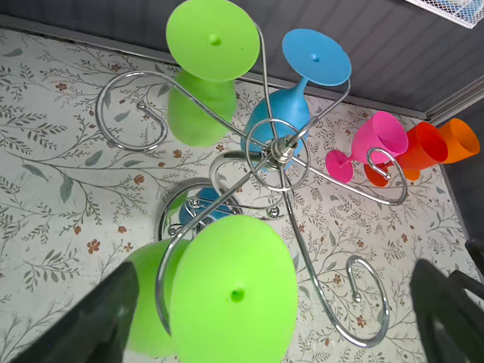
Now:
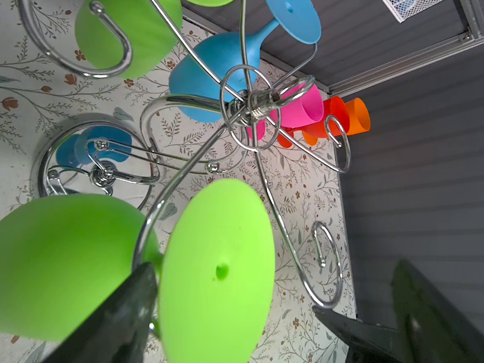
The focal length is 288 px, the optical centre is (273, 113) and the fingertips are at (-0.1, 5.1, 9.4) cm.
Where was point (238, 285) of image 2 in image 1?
[256, 306]
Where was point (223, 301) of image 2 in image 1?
[242, 319]
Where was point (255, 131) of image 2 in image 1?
[283, 174]
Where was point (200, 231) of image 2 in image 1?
[211, 262]
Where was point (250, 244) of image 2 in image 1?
[267, 271]
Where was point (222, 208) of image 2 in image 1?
[233, 241]
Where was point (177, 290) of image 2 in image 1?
[190, 310]
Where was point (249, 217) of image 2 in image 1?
[263, 248]
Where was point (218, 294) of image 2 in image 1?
[235, 313]
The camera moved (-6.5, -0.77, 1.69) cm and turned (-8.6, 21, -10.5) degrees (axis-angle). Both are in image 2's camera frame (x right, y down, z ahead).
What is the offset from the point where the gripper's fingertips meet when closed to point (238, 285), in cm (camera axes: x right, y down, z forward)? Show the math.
In image 1: (256, 306)
Lens distortion: small
Without the rotation = (256, 306) rotated by (8.6, -21, 10.5) degrees = (116, 250)
Shift in x = 116 − 238 = -122 px
Pixels from centre = 116 − 273 = -157 px
Depth = (focal length × move right − pixels from centre × move ahead) / shift = (288 × (-6.5) − (-157) × 1.69) / (-122) = (-1872 − (-265.33)) / (-122) = -1606.67 / (-122) = 13.2 cm
Right of the camera ≈ -1.6 cm
Down from the camera ≈ 7.4 cm
From the fingertips = (right, down, depth) − fingertips = (-1.6, 7.4, 13.2) − (-0.1, 5.1, 9.4) = (-1.5, 2.3, 3.8) cm
Between the fingers? no
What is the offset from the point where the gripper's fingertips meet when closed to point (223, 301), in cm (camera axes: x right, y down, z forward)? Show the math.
In image 1: (242, 319)
Lens distortion: small
Without the rotation = (242, 319) rotated by (8.6, -21, 10.5) degrees = (98, 263)
Shift in x = 98 − 223 = -125 px
Pixels from centre = 98 − 273 = -175 px
Depth = (focal length × move right − pixels from centre × move ahead) / shift = (288 × (-6.5) − (-175) × 1.69) / (-125) = (-1872 − (-295.75)) / (-125) = -1576.25 / (-125) = 12.6 cm
Right of the camera ≈ -2.2 cm
Down from the camera ≈ 7.7 cm
From the fingertips = (right, down, depth) − fingertips = (-2.2, 7.7, 12.6) − (-0.1, 5.1, 9.4) = (-2.1, 2.6, 3.2) cm
Between the fingers? no
